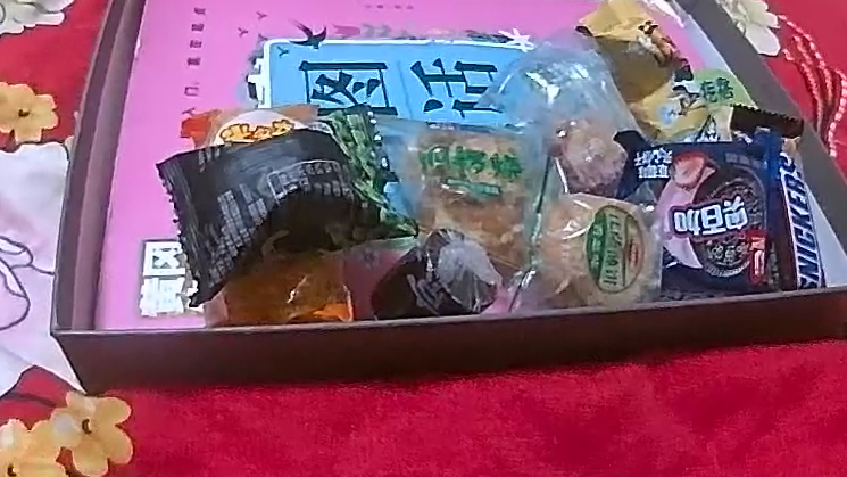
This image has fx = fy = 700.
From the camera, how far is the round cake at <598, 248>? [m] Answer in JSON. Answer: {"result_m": 0.197}
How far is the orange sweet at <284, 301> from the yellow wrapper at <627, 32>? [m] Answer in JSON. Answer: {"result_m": 0.168}
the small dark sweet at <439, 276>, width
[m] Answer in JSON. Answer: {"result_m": 0.032}
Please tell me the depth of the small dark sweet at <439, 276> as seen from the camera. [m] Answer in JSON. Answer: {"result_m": 0.190}
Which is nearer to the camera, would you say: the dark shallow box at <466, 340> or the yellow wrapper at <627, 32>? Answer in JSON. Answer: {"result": "dark shallow box"}
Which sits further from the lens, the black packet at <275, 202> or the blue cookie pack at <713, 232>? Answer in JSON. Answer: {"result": "blue cookie pack"}
